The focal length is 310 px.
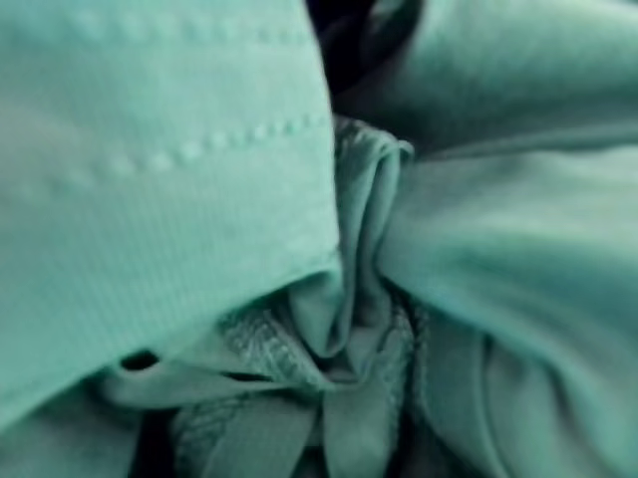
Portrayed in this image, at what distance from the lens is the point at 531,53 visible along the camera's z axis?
2.57 inches

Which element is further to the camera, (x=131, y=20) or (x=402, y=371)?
(x=402, y=371)

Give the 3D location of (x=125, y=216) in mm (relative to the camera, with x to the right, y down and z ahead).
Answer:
(-26, -5, 46)

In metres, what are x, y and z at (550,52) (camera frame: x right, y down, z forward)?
(0.051, -0.042, 0.064)

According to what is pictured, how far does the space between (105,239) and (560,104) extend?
0.301ft

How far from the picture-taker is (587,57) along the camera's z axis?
0.063m

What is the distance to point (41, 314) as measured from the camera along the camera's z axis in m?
0.045

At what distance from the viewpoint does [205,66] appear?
0.047 metres

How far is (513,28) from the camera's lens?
64 mm

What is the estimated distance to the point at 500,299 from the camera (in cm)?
6.0

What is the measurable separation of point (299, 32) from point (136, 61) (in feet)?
0.087

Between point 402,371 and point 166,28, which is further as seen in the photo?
point 402,371

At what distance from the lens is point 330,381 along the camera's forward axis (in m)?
0.060

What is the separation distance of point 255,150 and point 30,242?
0.112ft

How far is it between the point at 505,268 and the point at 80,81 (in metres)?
0.073

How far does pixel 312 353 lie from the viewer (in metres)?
0.060

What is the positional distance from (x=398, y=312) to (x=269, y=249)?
0.030 m

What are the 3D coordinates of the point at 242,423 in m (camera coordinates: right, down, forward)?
(-0.012, 0.033, 0.061)

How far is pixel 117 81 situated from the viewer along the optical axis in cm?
4.2

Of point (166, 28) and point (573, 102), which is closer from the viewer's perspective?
point (166, 28)
